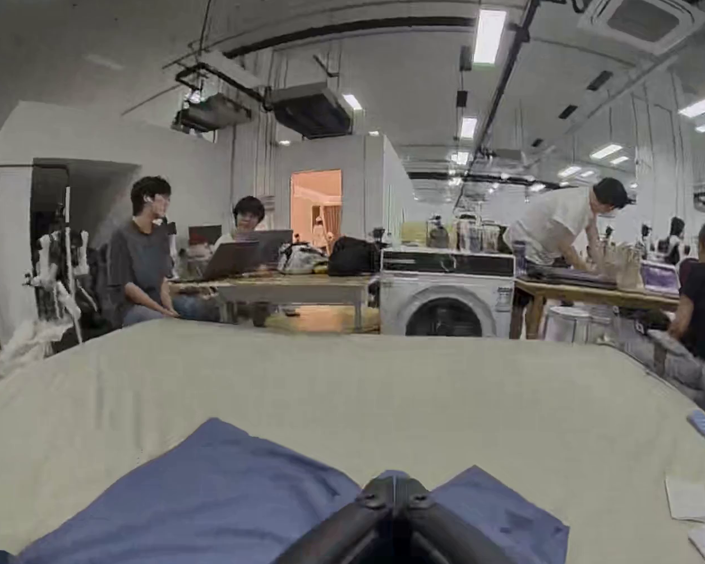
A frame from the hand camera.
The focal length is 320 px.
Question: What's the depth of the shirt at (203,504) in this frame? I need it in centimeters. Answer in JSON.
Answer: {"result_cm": 30.4}

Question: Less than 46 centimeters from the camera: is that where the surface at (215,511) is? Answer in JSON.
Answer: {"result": true}

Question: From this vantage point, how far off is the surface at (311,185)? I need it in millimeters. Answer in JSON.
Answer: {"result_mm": 6418}

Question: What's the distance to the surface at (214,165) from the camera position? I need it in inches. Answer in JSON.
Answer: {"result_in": 227.3}

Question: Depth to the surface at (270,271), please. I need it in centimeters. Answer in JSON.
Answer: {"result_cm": 152.6}

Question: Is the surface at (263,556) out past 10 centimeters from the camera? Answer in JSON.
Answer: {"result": true}

